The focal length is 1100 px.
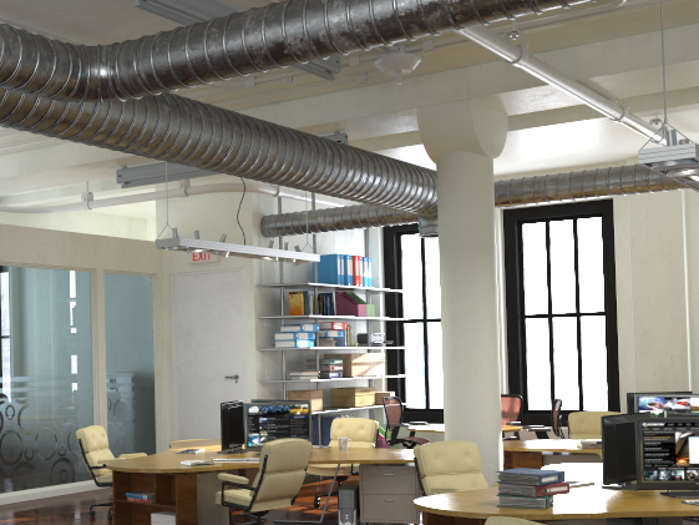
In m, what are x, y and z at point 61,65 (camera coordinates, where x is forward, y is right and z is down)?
(6.42, -1.65, -1.18)

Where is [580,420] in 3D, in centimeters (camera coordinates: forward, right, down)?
(1494, 273, 197)

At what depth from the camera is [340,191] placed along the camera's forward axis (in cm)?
1113

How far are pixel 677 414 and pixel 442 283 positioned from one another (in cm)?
271

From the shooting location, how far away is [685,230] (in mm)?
17067

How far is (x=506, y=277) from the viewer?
60.1 feet

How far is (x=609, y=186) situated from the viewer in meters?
13.4

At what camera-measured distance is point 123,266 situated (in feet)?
51.0

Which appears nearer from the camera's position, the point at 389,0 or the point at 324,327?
the point at 389,0

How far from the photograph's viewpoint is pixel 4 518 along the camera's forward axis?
11.8 meters

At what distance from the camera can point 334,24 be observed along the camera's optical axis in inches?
237

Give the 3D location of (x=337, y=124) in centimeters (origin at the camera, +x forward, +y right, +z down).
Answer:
(1186, -15, -141)

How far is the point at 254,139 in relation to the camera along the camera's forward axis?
9.39m

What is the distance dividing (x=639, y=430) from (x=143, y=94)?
4.35 metres

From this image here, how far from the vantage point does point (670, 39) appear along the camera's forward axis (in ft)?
34.3

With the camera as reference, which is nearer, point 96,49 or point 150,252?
point 96,49

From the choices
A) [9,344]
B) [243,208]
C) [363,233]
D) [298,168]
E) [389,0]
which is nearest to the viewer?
[389,0]

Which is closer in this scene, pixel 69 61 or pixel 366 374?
pixel 69 61

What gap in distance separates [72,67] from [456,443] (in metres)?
5.14

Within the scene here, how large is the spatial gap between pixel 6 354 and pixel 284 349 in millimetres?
4052

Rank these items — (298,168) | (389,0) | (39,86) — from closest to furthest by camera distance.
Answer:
(389,0) → (39,86) → (298,168)

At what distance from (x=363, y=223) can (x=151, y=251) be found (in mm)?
3091

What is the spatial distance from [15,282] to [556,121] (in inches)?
257
